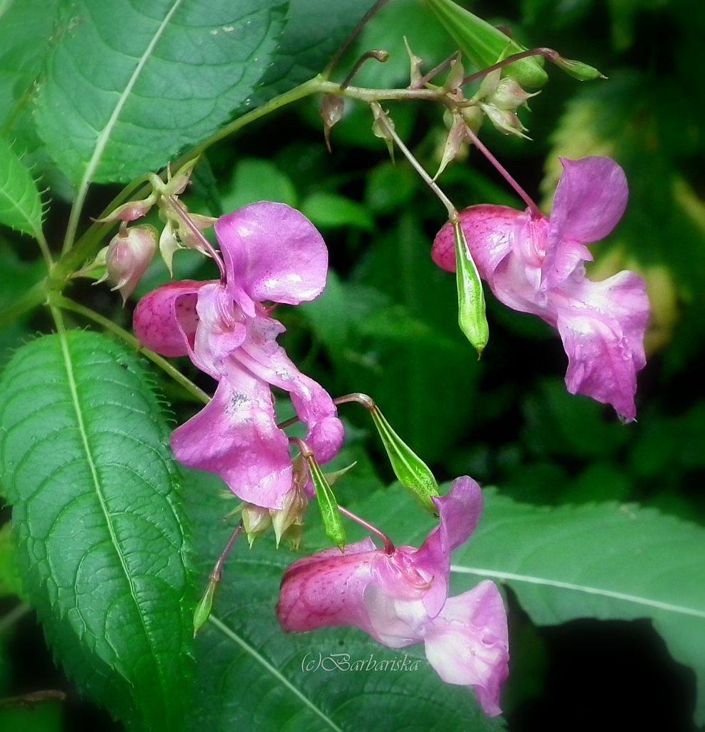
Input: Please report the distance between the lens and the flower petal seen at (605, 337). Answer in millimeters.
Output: ~156 millimeters
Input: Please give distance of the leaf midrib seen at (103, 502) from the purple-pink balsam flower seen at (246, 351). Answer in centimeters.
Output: ~2.5 centimeters
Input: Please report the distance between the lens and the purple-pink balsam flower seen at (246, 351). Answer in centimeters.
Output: ~15.1 centimeters
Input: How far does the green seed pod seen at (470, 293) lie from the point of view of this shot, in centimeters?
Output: ~14.7 centimeters
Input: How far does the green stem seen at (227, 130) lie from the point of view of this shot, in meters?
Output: ~0.160 meters
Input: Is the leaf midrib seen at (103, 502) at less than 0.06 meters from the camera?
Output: No
